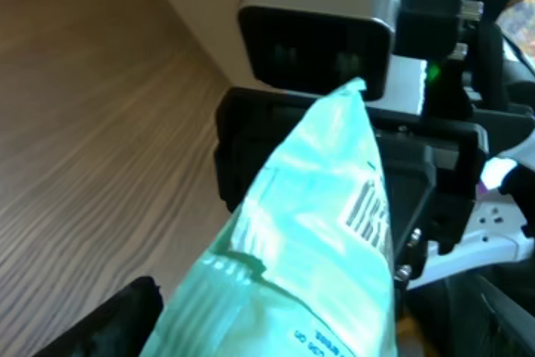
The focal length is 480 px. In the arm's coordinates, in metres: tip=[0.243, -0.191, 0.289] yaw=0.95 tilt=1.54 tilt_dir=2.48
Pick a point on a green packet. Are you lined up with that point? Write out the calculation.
Green packet: at (275, 323)
Where the gripper would land if lowered straight down: (306, 300)
Error right in the image ≈ -0.015 m
Error up in the image ≈ -0.017 m
Image right, in the arm's axes = (cos(yaw), sin(yaw)) = (cos(0.95), sin(0.95)) = (0.582, 0.813)
Image up, in the arm's axes = (-sin(yaw), cos(yaw)) = (-0.813, 0.582)
Move = error right · image right + error up · image up = -0.015 · (0.582, 0.813) + (-0.017) · (-0.813, 0.582) = (0.005, -0.022) m
Goal = tip + move = (0.243, -0.191) + (0.005, -0.022) = (0.248, -0.213) m
Distance to move = √(0.005² + (-0.022)²) = 0.023 m
Lined up (within 0.02 m)? 0.023 ≥ 0.02, so no
